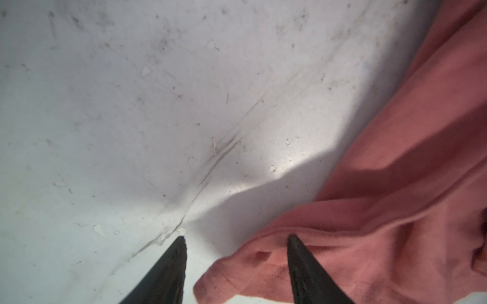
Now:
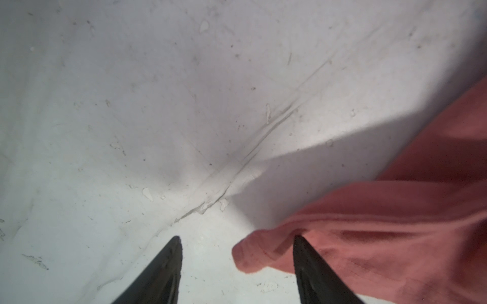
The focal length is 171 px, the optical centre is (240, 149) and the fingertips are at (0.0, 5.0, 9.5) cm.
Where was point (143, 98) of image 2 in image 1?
[88, 136]
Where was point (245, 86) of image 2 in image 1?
[191, 122]
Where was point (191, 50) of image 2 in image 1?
[135, 92]
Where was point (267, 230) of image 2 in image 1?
[228, 257]
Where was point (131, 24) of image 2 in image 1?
[70, 67]
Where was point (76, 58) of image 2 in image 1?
[10, 99]
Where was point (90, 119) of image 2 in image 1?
[28, 159]
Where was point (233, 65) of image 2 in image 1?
[177, 104]
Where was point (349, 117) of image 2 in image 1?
[285, 145]
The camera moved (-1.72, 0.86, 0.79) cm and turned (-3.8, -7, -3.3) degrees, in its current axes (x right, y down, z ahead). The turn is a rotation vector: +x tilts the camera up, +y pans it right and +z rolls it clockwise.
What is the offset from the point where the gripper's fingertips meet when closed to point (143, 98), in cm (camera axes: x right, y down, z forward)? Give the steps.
Match in image 1: (88, 136)
Lens distortion: small
With the camera's turn undone = (88, 136) rotated by (3.8, 7, 3.3) degrees = (122, 119)
Shift in x = 122 - 143 = -21 px
Pixels from centre = 122 - 240 = -118 px
Depth = (focal length * move right - pixels from centre * move ahead) / shift = (171 * (-1.72) - (-118) * 0.79) / (-21) = (-294.12 - (-93.22)) / (-21) = -200.9 / (-21) = 9.6 cm
Right of the camera ~ -5.4 cm
Down from the camera ~ -2.7 cm
From the fingertips = (right, down, depth) - fingertips = (-5.4, -2.7, 9.6) - (0.0, 5.0, 9.5) = (-5.4, -7.7, 0.1) cm
Between the fingers? no
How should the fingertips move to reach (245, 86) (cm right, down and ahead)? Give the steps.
Match in image 1: (191, 122)
Lens distortion: small
With the camera's turn undone = (191, 122) rotated by (3.8, 7, 3.3) degrees = (214, 109)
Shift in x = 214 - 245 = -31 px
Pixels from centre = 214 - 240 = -26 px
Depth = (focal length * move right - pixels from centre * move ahead) / shift = (171 * (-1.72) - (-26) * 0.79) / (-31) = (-294.12 - (-20.54)) / (-31) = -273.58 / (-31) = 8.8 cm
Right of the camera ~ 0.3 cm
Down from the camera ~ -3.1 cm
From the fingertips = (right, down, depth) - fingertips = (0.3, -3.1, 8.8) - (0.0, 5.0, 9.5) = (0.3, -8.1, -0.7) cm
Between the fingers? no
